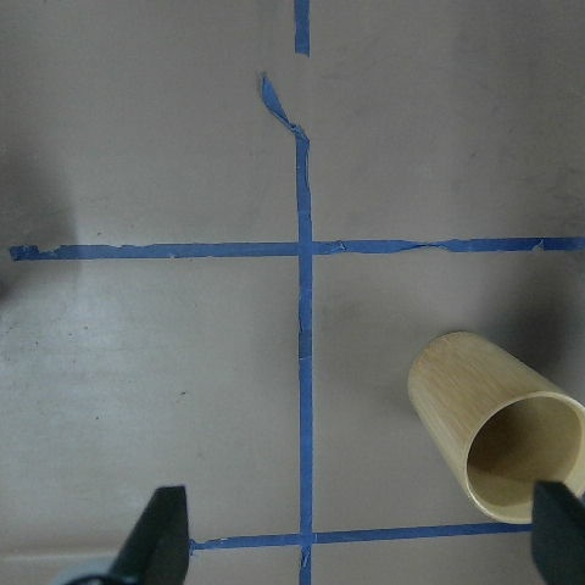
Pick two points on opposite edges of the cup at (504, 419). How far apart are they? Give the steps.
True size ≈ 8.1 cm
Edge pixels: (443, 455), (558, 388)
Apparent size = sqrt((558 - 443)^2 + (455 - 388)^2) = 133 px
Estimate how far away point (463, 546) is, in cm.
47.5
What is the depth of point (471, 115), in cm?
40.8
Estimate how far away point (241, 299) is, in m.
0.420
